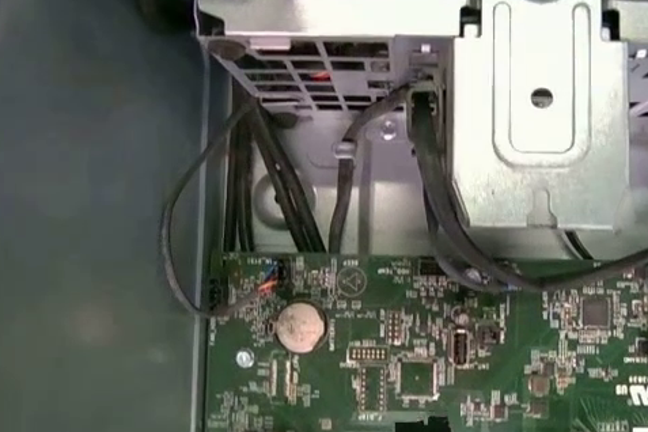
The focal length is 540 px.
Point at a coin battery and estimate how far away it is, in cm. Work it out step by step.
Location: (299, 326)
Edges: (282, 345), (320, 307)
Apparent size = √((320 − 282)² + (345 − 307)²) = 54 px
Real size ≈ 2.2 cm
Depth = focal length × real size / apparent size = 540 × 2.2 / 54 = 22.0 cm
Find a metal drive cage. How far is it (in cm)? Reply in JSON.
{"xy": [542, 108], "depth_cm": 14.8}
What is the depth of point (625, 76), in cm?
14.8
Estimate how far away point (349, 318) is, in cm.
22.6
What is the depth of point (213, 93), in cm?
22.7
